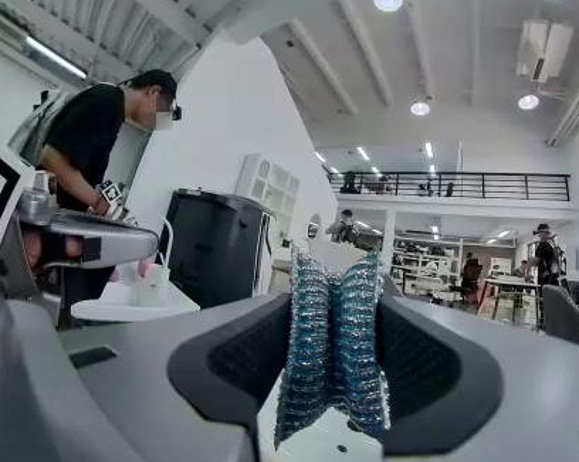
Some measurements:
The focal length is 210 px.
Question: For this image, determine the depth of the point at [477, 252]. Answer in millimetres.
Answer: 4681

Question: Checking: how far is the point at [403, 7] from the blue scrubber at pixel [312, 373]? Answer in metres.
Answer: 5.35

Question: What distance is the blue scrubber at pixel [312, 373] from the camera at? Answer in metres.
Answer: 0.08

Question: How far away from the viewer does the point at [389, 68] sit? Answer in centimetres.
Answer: 407

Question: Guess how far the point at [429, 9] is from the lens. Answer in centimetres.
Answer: 215

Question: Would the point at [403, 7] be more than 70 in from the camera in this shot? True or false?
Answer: true

